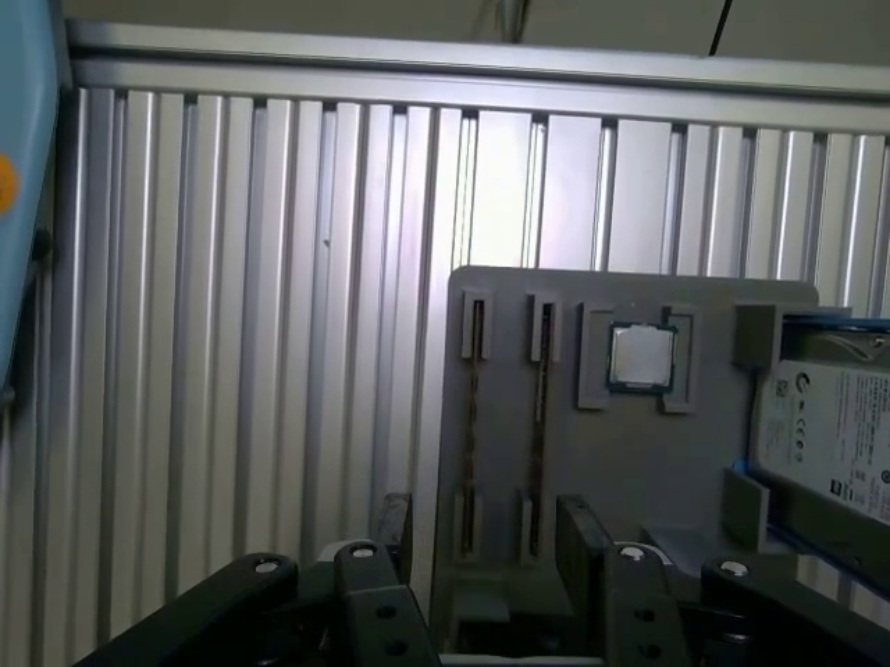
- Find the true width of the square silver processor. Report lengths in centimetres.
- 3.3 cm
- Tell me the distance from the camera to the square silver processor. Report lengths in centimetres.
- 29.3 cm
